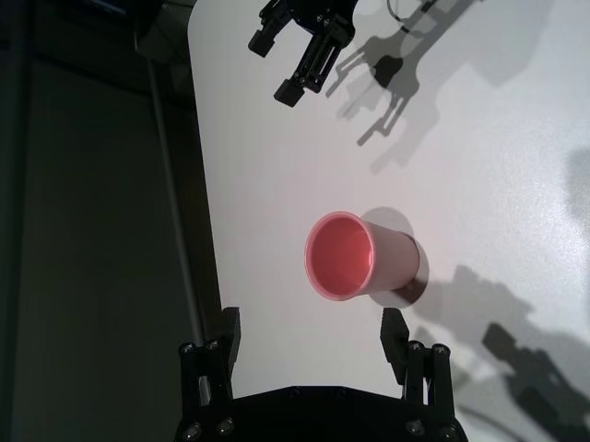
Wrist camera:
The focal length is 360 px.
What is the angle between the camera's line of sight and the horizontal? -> 44 degrees
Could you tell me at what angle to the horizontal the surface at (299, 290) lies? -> 0 degrees
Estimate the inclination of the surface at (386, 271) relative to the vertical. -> 7 degrees
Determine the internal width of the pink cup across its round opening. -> 2.4 inches
